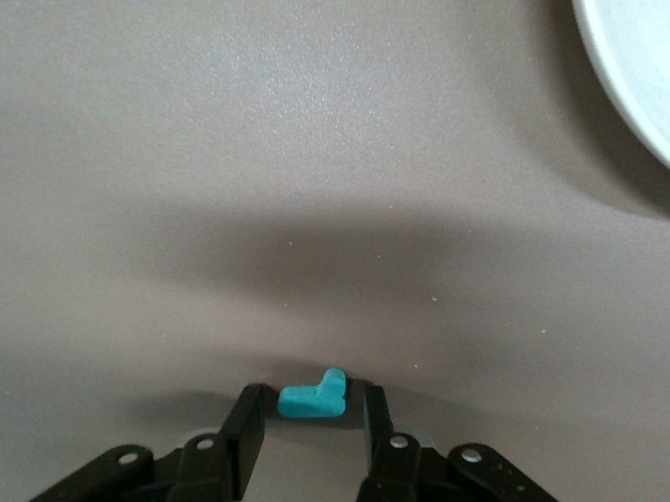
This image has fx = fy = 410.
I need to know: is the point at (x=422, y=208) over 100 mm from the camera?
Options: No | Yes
Yes
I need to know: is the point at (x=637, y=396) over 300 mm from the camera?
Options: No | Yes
No
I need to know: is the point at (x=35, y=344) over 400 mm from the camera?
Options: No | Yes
No
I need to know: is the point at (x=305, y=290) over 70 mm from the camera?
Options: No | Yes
Yes
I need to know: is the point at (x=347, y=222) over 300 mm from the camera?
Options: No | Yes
No
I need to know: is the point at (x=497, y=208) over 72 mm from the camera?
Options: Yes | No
Yes
